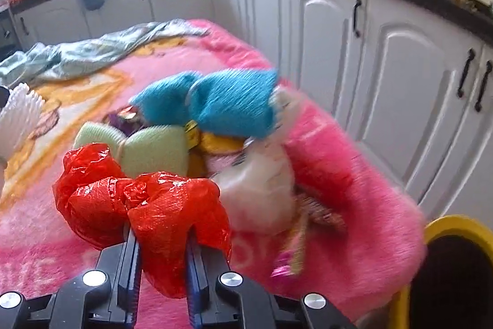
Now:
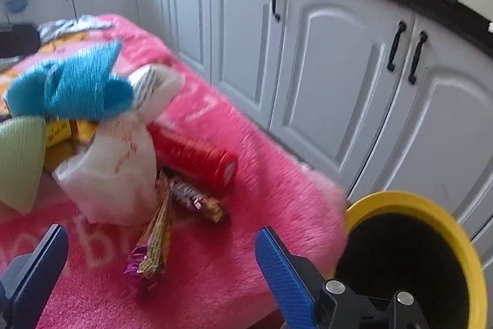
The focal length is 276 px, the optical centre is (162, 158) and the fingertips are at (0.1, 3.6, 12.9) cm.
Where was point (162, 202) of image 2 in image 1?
[300, 215]
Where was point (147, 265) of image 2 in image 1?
[295, 268]
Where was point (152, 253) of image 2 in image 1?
[297, 258]
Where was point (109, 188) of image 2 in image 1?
[262, 202]
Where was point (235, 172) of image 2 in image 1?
[351, 192]
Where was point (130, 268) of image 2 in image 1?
[281, 271]
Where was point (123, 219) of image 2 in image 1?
[267, 228]
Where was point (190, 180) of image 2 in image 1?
[314, 195]
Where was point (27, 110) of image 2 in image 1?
[165, 119]
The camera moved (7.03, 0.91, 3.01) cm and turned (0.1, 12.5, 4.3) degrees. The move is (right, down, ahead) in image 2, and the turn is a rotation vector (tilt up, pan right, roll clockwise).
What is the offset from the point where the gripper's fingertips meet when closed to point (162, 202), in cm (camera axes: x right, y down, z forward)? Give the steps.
In image 1: (300, 215)
Lens distortion: too large to triangulate
Estimated depth ≈ 19.4 cm
Right of the camera = (x - centre x) × depth / focal length = (162 - 162) × 19.4 / 276 = 0.0 cm
Down from the camera = (y - centre y) × depth / focal length = (202 - 158) × 19.4 / 276 = 3.1 cm
From the fingertips = (right, down, depth) - fingertips = (0.0, 3.1, 19.4) - (0.1, 3.6, 12.9) = (-0.1, -0.5, 6.5) cm
Between the fingers? no
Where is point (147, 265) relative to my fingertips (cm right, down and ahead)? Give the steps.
In image 1: (295, 268)
Lens distortion: too large to triangulate
Estimated depth ≈ 15.6 cm
Right of the camera ≈ -0.9 cm
Down from the camera ≈ 6.4 cm
From the fingertips = (right, down, depth) - fingertips = (-0.9, 6.4, 15.6) - (0.1, 3.6, 12.9) = (-1.0, 2.8, 2.7) cm
Between the fingers? no
